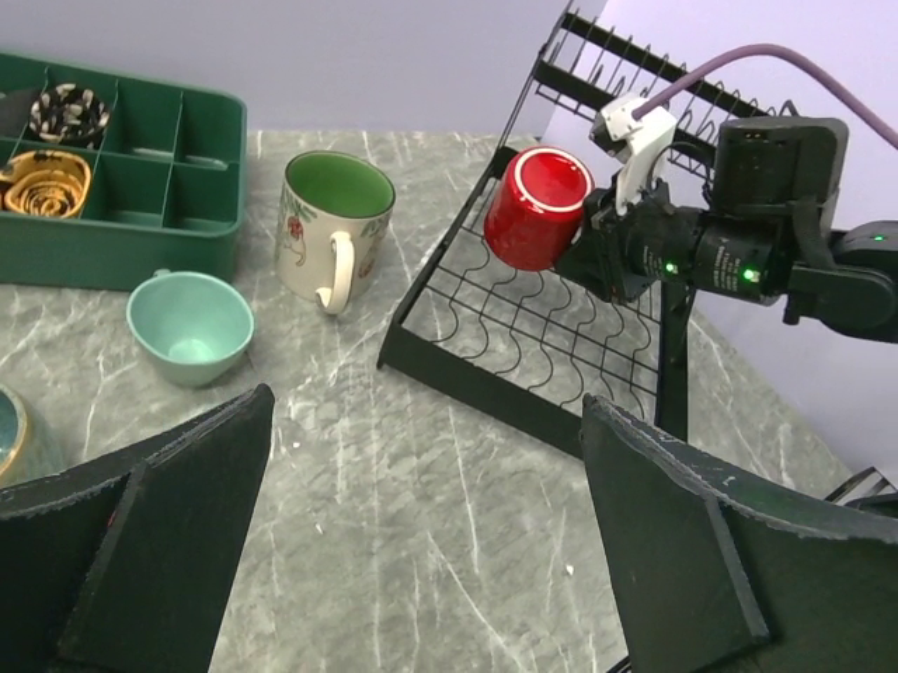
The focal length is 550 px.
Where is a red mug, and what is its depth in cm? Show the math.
Pixel: (535, 216)
Edge pixels: (509, 265), (565, 152)
Size in pixels = sqrt((565 - 509)**2 + (265 - 152)**2) = 126 px
Actual size ~ 11.1 cm
Depth = focal length * actual size / size in pixels = 550 * 11.1 / 126 = 48.5 cm
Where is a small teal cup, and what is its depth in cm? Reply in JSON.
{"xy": [191, 323], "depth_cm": 46.0}
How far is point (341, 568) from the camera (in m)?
0.39
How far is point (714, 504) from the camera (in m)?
0.08
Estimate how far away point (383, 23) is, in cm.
68.7
